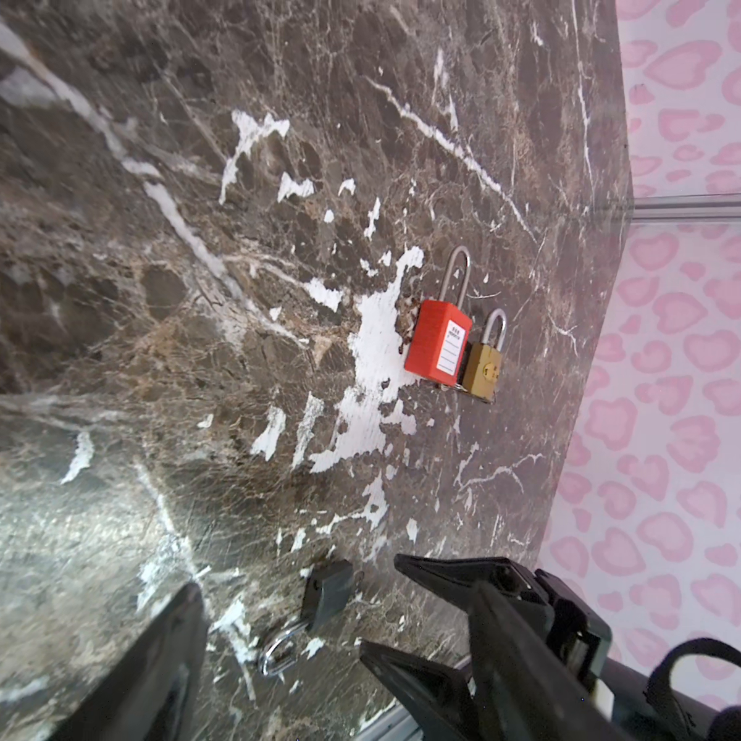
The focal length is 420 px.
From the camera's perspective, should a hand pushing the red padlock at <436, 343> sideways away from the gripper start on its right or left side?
left
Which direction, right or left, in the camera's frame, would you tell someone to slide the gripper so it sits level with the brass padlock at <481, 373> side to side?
right
